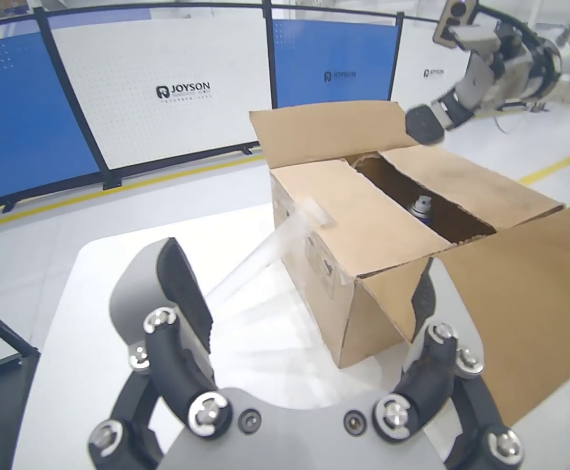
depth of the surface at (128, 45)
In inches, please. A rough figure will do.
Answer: Somewhere near 68 inches.
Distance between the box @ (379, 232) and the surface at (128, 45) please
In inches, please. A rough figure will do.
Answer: Roughly 90 inches.
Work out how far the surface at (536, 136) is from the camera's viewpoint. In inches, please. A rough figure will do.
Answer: Looks like 102 inches.
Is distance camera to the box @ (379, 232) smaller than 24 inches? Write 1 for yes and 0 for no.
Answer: 1
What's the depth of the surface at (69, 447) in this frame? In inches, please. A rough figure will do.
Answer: About 10 inches.
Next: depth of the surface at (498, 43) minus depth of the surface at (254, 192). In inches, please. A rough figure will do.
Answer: I'd say -68 inches.
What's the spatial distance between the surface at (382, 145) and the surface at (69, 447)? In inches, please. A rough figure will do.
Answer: Approximately 23 inches.
